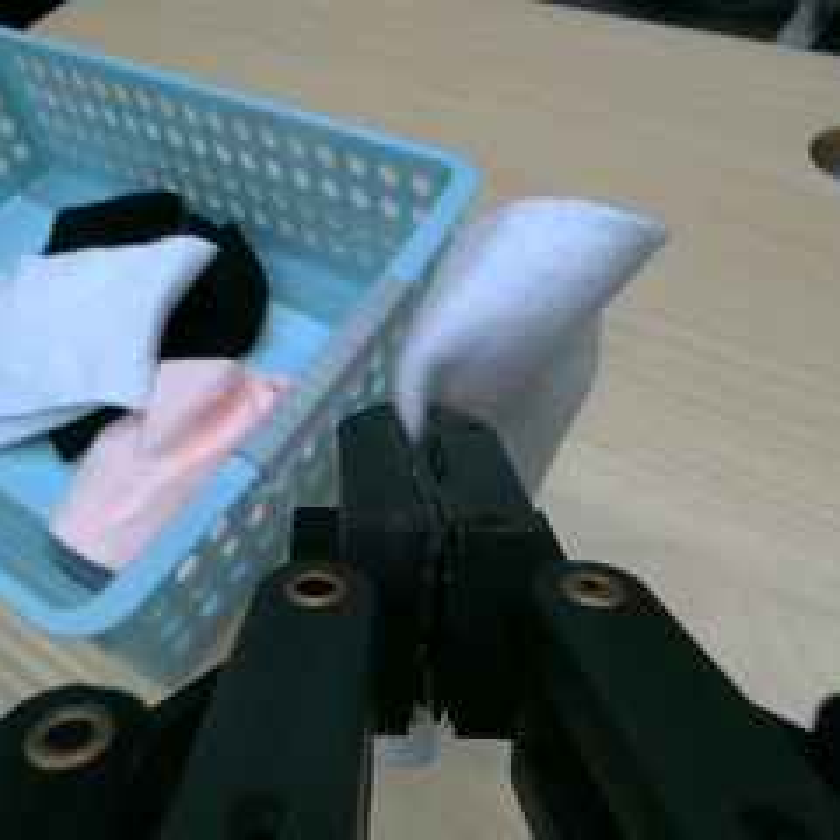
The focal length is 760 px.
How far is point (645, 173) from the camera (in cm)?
38.5
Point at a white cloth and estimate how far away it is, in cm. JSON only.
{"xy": [36, 348], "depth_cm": 31.8}
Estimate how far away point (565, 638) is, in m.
0.06
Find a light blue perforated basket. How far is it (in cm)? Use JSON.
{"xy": [47, 127], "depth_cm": 41.7}
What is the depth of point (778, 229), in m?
0.35
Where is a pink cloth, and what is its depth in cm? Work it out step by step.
Position in the image: (155, 453)
Edges: (72, 551), (236, 360)
Span in the image = √((236 − 72)² + (551 − 360)²) = 252 px
Actual span ≈ 9.4 cm
Distance from the camera = focal length × actual span / span in the image = 760 × 9.4 / 252 = 28.3 cm
